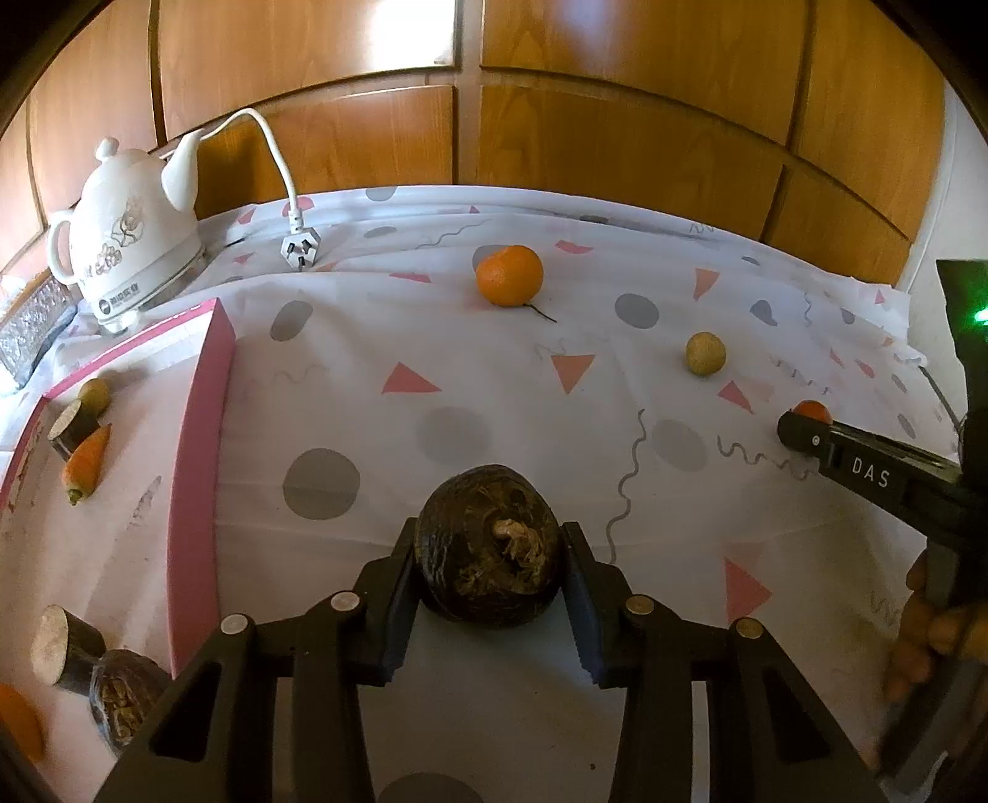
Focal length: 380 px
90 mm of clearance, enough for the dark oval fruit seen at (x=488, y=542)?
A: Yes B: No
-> A: Yes
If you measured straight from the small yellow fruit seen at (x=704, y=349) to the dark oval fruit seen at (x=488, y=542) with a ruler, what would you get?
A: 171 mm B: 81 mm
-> A: 171 mm
